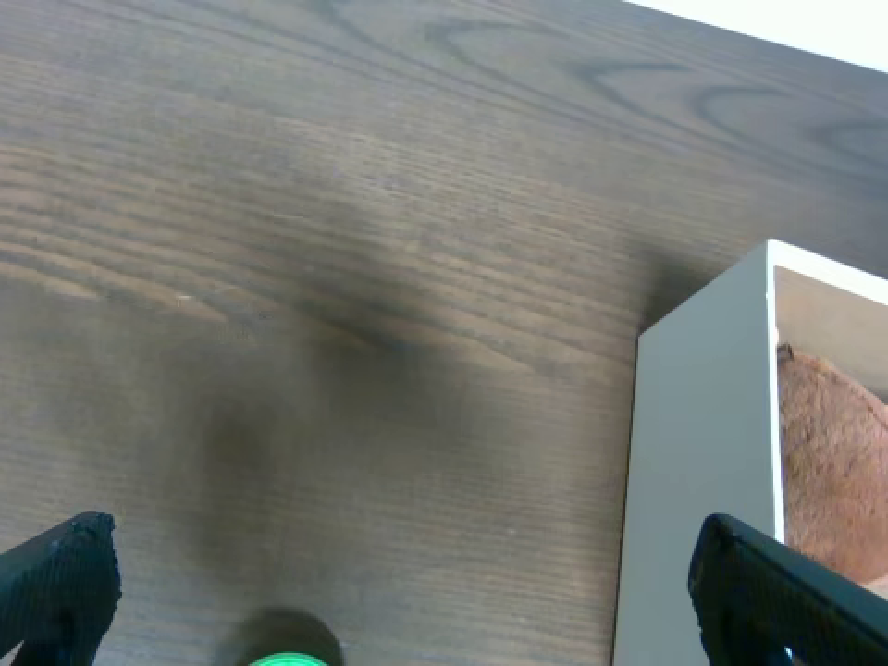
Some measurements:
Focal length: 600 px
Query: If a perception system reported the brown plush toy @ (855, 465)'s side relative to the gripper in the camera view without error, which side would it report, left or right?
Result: Right.
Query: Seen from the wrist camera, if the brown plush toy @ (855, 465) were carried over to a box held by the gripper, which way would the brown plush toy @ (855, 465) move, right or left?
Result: Left.
